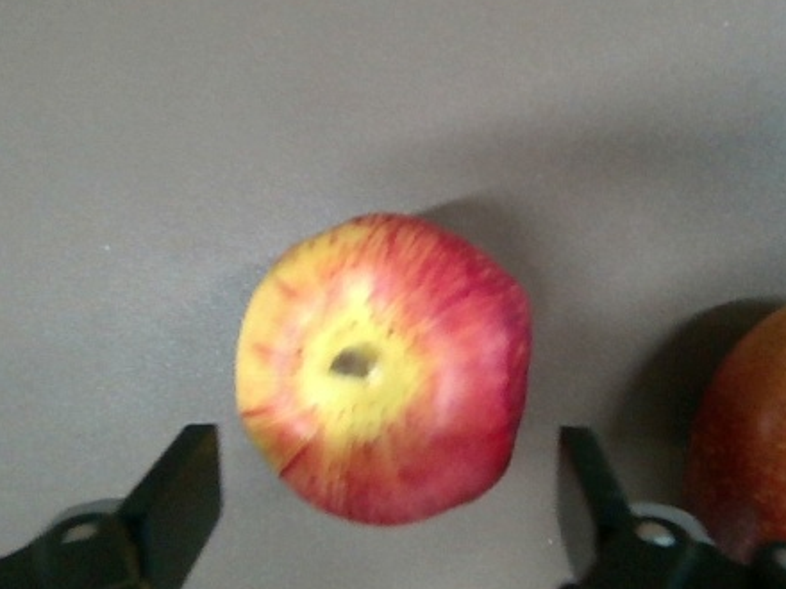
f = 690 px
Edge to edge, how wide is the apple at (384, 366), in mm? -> 66 millimetres
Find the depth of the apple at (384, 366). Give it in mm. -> 146 millimetres
